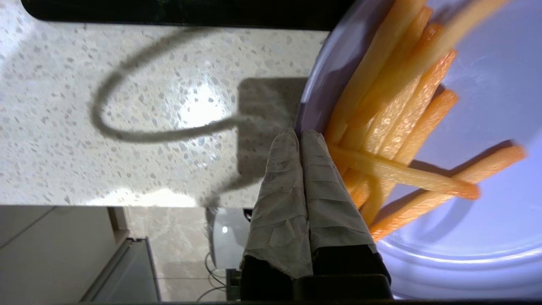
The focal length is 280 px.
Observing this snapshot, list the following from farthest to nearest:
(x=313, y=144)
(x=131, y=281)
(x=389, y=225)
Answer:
(x=131, y=281)
(x=389, y=225)
(x=313, y=144)

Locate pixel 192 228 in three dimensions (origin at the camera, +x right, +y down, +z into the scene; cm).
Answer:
(-34.3, 31.2, 119.7)

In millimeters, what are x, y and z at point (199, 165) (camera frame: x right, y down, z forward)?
(-41, 5, 157)

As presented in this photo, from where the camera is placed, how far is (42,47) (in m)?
0.132

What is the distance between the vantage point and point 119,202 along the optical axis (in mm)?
166

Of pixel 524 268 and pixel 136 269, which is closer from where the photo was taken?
pixel 524 268

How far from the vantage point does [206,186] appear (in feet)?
0.532

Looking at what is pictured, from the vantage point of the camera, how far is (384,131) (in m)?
0.131

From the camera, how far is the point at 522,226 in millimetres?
158

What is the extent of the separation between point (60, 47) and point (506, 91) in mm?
218

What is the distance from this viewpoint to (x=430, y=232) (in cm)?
16.5

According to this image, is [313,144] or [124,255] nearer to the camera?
[313,144]

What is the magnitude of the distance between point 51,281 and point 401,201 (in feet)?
3.225

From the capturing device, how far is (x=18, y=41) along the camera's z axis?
13.1 centimetres

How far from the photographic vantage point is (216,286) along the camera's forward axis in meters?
1.342

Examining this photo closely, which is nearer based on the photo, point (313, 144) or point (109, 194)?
point (313, 144)

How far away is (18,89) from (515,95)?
0.248m

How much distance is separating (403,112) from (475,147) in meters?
0.052

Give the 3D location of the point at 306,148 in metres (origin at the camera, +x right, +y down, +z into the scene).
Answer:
(0.015, -0.003, 0.115)

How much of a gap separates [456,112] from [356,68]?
5.9cm

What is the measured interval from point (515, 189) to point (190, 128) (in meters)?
0.185

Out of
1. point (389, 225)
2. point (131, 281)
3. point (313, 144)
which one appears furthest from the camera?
point (131, 281)

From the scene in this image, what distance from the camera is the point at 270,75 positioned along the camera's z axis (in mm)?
138
